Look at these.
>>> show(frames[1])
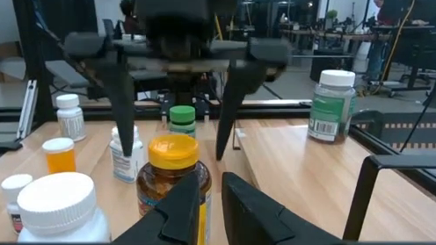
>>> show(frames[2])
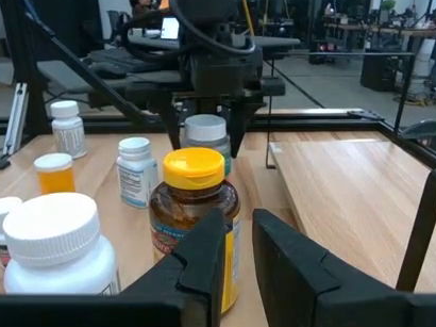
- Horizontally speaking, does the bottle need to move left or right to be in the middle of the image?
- Right
